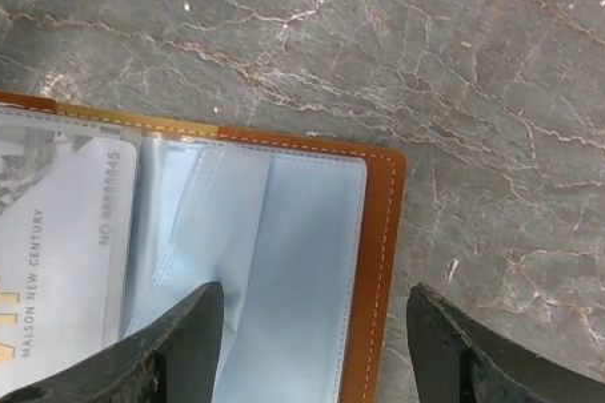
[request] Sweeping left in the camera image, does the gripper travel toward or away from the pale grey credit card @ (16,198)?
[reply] toward
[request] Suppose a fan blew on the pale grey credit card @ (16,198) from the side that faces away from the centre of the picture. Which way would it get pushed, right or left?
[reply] right
